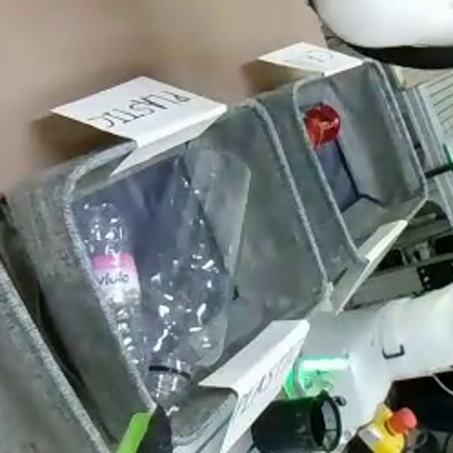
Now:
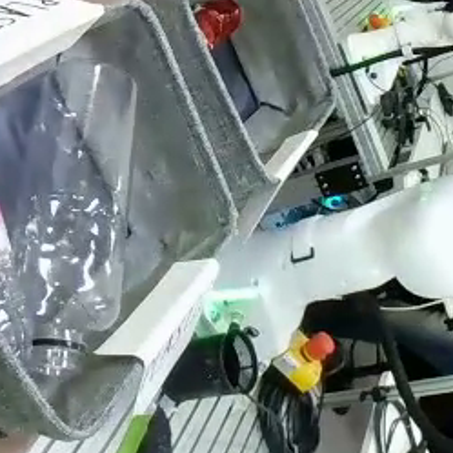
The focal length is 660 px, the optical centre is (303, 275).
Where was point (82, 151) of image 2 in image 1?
[202, 221]
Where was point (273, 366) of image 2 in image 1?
[358, 436]
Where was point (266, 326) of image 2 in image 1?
[353, 397]
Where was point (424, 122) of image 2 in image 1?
out of view
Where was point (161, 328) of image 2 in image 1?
[255, 369]
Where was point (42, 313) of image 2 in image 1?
[158, 350]
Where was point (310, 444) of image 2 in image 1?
out of view
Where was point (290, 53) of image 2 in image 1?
[388, 151]
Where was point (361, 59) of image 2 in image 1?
out of view
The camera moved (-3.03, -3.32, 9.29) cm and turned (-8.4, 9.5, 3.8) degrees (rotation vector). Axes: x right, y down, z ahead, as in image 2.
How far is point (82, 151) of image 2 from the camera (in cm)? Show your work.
In image 1: (202, 221)
Lens distortion: too large to triangulate
Depth: about 50.2 cm
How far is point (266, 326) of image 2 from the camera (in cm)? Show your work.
In image 1: (353, 397)
Lens distortion: small
With the camera's turn undone = (353, 397) rotated by (8.4, -9.5, -3.8) degrees = (248, 299)
Parallax in y = 299 - 326 = -27 px
Pixels from centre = 299 - 275 = 24 px
Depth = (focal length * move down - pixels from centre * move ahead) / parallax = (660 * (-3.32) - 24 * 9.29) / (-27) = (-2191.2 - 222.96) / (-27) = -2414.16 / (-27) = 89.4 cm
